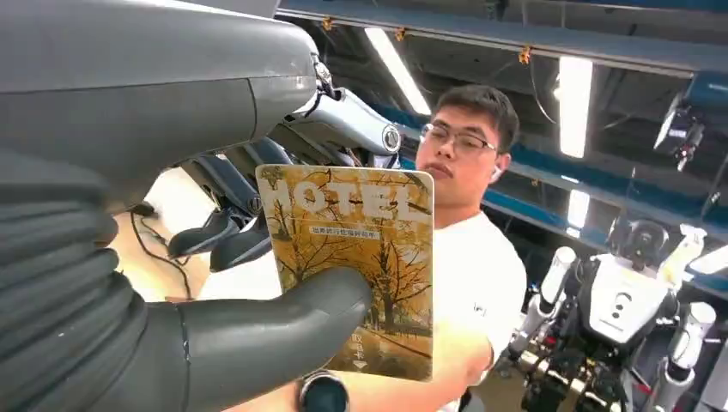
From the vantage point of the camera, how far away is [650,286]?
5.981 feet

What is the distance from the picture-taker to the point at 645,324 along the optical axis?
6.054 feet

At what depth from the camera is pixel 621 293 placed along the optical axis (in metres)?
1.87
